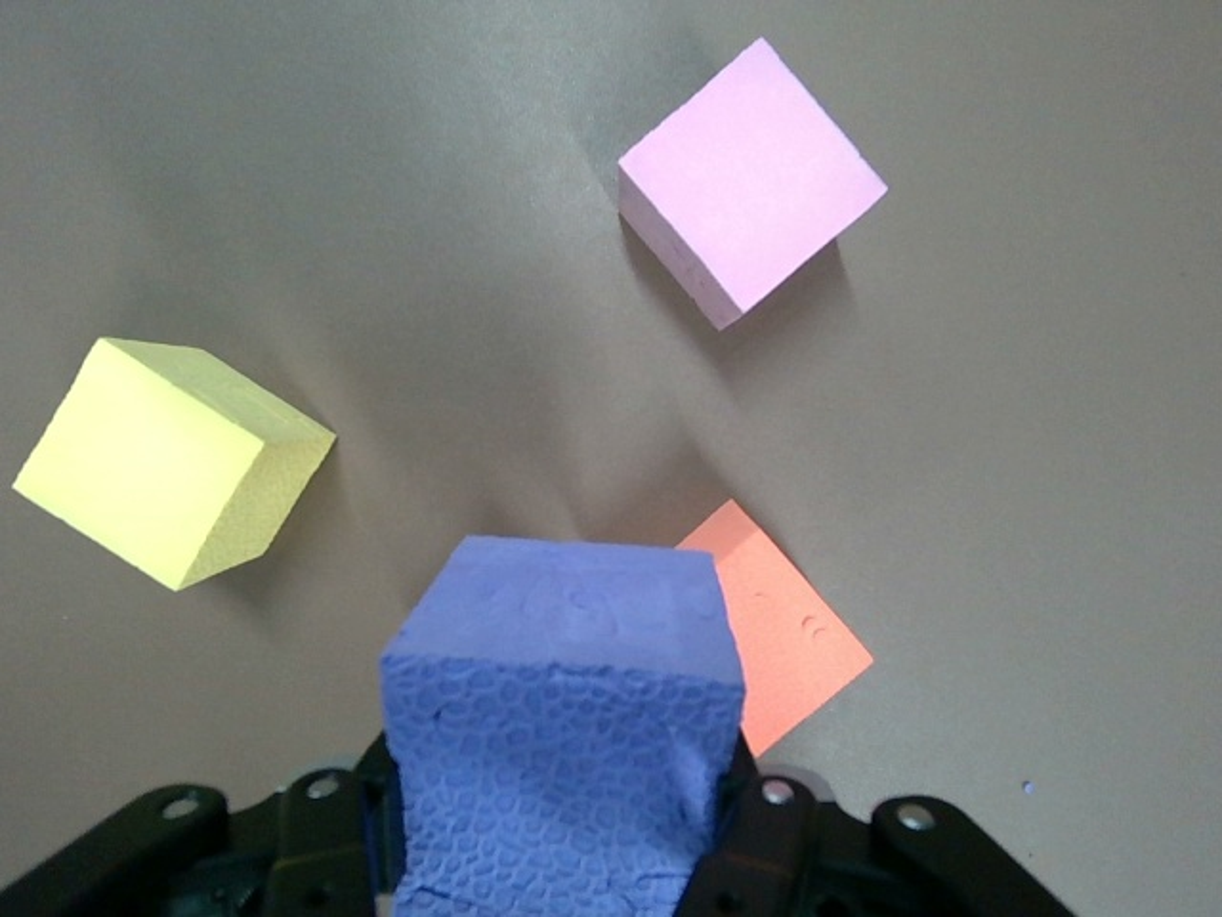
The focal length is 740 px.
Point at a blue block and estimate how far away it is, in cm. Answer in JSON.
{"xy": [562, 679], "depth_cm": 11.4}
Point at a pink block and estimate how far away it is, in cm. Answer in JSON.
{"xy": [749, 180], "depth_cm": 23.0}
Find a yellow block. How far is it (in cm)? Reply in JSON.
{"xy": [176, 463], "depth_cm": 23.8}
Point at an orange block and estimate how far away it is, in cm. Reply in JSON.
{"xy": [799, 654], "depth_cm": 24.1}
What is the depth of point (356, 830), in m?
0.104
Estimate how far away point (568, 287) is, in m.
0.292
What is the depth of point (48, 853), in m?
0.316
